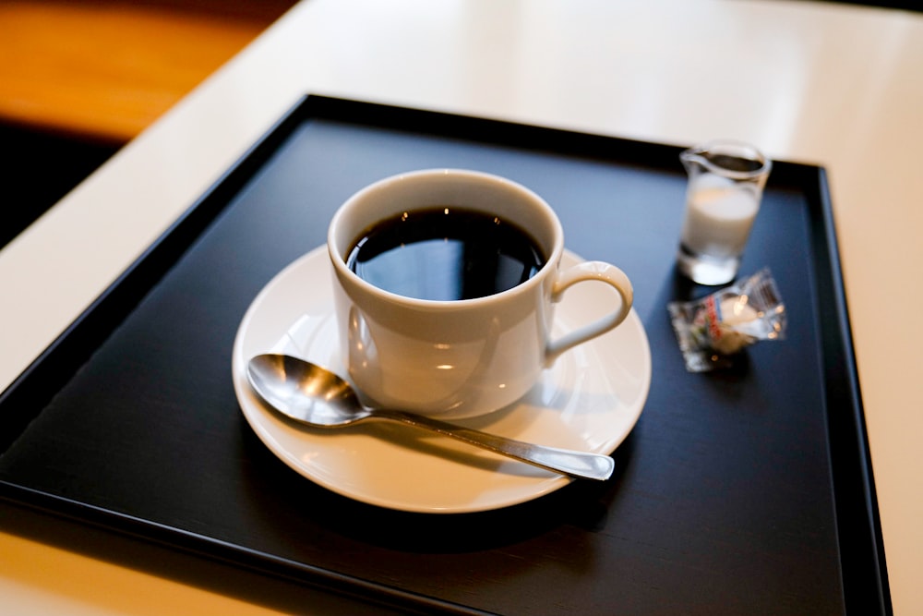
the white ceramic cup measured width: 3.4 inches.
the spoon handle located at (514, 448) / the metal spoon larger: The metal spoon.
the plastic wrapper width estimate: 1.0 inches.
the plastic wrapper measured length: 1.8 inches.
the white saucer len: 5.6 inches.
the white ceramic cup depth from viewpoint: 14.1 inches.
